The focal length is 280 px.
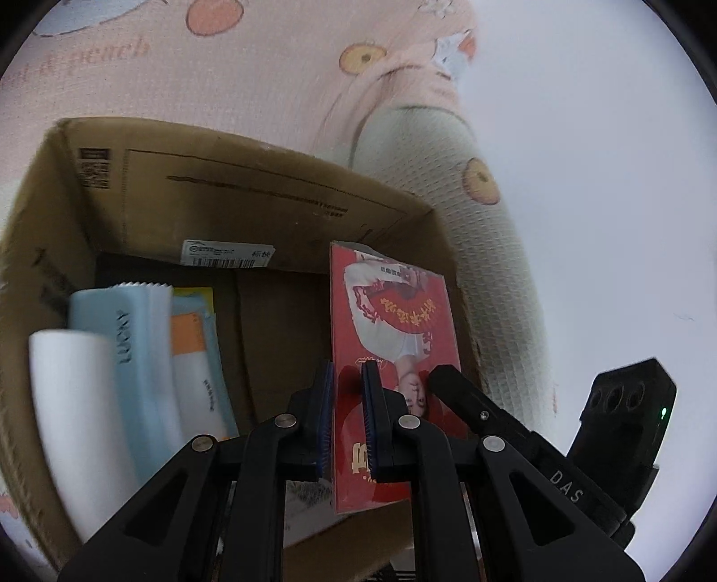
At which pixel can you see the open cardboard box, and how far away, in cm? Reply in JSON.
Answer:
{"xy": [251, 197], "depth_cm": 15.7}

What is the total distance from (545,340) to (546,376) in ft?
0.128

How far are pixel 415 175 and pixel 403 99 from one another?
0.328 feet

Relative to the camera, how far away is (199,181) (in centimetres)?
12.8

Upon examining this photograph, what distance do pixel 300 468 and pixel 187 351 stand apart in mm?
113

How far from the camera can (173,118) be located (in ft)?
0.729

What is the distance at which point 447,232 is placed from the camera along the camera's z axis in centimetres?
23.9

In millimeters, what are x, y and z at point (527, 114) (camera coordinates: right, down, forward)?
(252, -269, 271)

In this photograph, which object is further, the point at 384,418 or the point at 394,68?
the point at 394,68

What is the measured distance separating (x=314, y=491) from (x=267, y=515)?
162mm

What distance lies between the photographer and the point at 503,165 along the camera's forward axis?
12.40 inches

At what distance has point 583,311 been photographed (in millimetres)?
277

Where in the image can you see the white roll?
(67, 403)

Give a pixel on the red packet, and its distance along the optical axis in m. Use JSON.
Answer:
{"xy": [395, 340], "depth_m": 0.150}

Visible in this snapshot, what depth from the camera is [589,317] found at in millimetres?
272

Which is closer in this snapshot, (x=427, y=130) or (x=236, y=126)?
(x=427, y=130)

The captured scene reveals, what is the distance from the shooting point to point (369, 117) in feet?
0.915

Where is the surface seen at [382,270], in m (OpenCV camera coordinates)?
(0.017, -0.018, 0.164)

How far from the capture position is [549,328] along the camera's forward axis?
306mm
